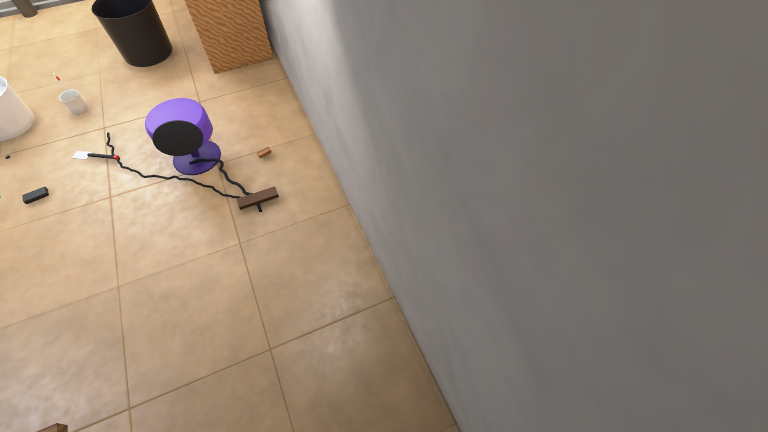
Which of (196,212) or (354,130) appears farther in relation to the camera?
(196,212)

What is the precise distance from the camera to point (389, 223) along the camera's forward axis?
1569 mm

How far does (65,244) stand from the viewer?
2.144 m

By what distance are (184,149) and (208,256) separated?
0.580m

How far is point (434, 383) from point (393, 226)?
0.740 meters

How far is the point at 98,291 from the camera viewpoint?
1.997 metres

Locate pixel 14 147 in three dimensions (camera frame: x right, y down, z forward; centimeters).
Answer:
(-228.3, -42.3, 252.9)

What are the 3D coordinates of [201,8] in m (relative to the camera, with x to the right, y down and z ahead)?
(-1.136, -1.291, 2.547)

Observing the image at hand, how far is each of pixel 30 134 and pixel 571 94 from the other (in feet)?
10.696

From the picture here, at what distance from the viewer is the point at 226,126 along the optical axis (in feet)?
8.609

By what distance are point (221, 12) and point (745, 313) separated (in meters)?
2.968

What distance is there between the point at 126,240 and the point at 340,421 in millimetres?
1458

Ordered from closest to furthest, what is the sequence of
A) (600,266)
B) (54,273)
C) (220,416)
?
(600,266), (220,416), (54,273)

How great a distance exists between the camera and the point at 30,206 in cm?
228.1

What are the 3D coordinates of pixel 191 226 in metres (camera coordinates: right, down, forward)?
(-1.036, 0.057, 2.203)

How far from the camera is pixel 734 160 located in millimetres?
341

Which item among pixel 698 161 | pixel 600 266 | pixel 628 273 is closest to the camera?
pixel 698 161

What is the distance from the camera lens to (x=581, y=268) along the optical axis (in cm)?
57.8

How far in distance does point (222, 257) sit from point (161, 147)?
64.1 cm

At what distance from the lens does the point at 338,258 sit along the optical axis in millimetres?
2092

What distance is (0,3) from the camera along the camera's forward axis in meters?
3.326

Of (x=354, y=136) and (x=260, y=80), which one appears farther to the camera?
(x=260, y=80)

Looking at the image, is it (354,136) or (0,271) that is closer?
(354,136)
